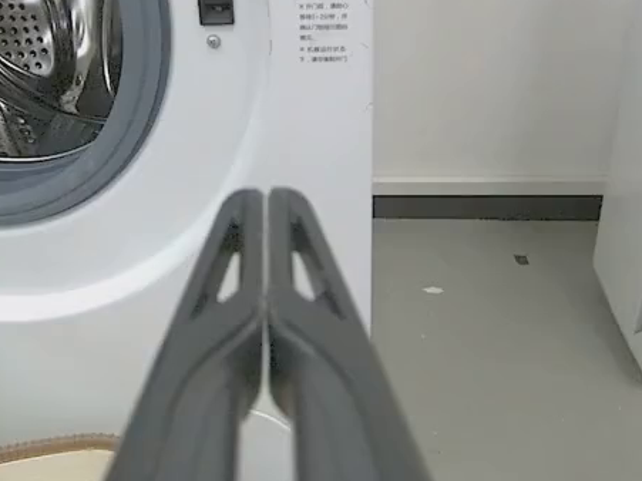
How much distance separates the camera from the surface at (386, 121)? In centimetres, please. 99.6
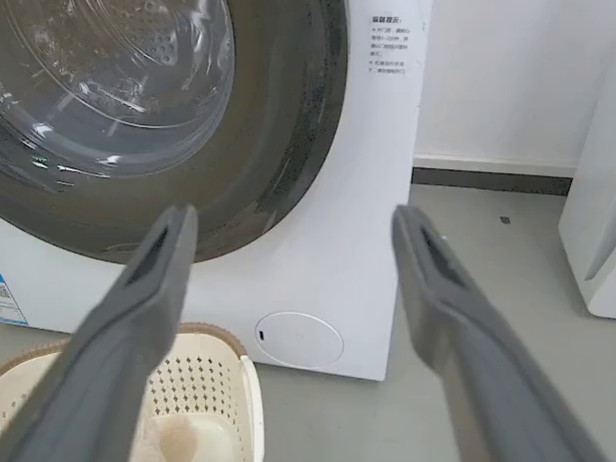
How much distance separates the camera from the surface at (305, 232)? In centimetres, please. 52.2
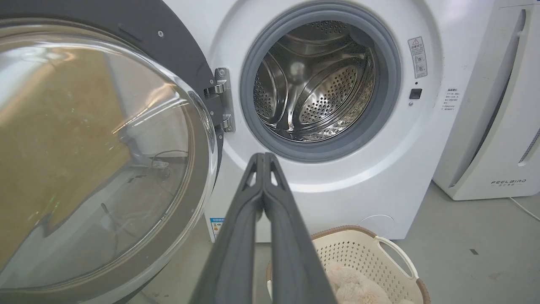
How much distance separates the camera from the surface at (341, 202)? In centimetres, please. 55.4
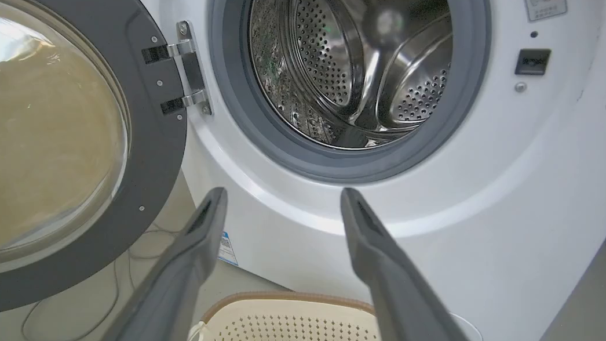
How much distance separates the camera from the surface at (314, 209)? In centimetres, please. 46.1
